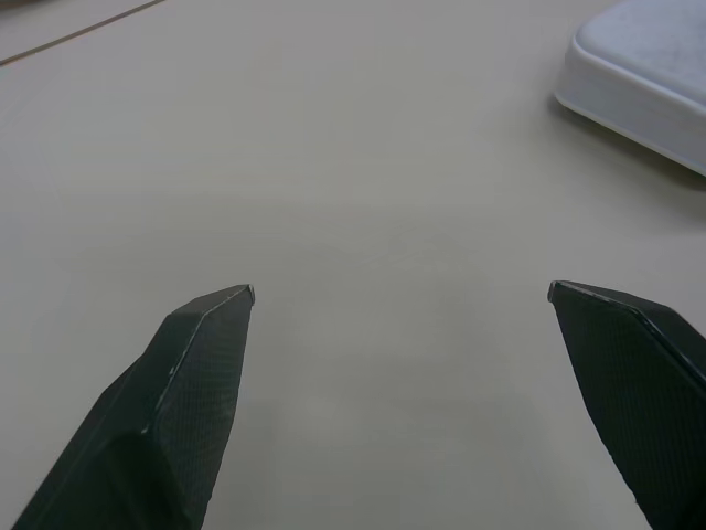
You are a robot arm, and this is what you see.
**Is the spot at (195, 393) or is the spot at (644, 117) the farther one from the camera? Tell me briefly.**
My answer is the spot at (644, 117).

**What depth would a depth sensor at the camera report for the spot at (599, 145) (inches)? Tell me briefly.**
The depth is 7.1 inches.

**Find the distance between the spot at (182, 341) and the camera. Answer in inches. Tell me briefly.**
Around 2.6 inches.

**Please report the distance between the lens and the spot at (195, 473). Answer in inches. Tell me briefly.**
Estimated at 2.6 inches.

